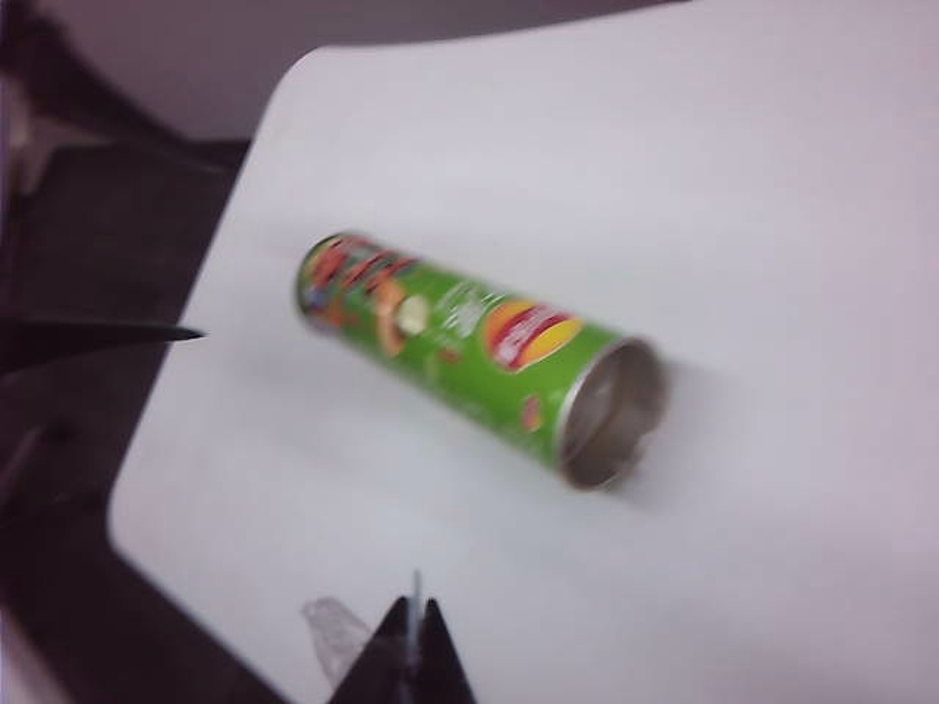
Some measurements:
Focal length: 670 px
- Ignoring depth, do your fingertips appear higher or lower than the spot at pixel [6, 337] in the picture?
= Lower
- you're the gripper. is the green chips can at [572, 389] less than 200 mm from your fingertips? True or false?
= True
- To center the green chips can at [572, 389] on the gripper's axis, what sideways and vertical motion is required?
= Right by 42 mm, down by 63 mm
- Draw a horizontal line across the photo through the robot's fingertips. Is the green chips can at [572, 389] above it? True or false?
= True
